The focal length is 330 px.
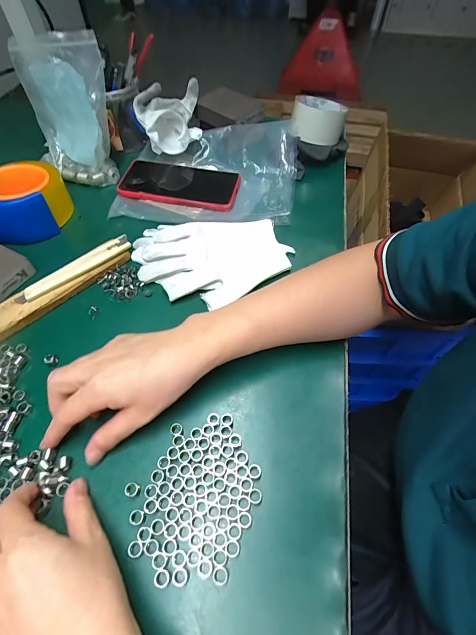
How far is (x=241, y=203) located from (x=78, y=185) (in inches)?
9.70

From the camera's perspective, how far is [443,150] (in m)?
0.67

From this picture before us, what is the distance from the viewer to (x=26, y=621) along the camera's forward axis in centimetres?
17.9

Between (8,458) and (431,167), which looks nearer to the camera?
(8,458)

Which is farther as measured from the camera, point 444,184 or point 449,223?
point 444,184

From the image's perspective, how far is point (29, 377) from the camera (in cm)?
33.1

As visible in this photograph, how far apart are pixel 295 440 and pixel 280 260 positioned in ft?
0.67

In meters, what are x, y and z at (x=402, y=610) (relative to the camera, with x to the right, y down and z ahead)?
(0.150, 0.267, 0.304)

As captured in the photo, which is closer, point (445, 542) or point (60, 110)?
point (445, 542)

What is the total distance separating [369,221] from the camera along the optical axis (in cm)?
59.9

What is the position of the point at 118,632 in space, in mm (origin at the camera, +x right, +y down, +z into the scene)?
(-64, 168, 179)

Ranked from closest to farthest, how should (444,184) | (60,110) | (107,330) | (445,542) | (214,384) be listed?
(445,542)
(214,384)
(107,330)
(60,110)
(444,184)

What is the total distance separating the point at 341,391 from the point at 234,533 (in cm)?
14.9

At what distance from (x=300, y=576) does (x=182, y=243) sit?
0.34 metres

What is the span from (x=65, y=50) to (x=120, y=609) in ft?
1.85

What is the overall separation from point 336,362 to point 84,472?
242 millimetres

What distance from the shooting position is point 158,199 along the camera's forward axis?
46.2 centimetres

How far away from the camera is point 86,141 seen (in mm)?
476

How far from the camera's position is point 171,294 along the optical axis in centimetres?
36.9

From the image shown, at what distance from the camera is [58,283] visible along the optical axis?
1.193 ft

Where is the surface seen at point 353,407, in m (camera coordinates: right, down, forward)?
(0.310, 0.241, 0.900)

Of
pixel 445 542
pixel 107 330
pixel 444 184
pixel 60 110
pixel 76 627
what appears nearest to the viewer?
pixel 76 627

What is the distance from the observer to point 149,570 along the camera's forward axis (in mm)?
232
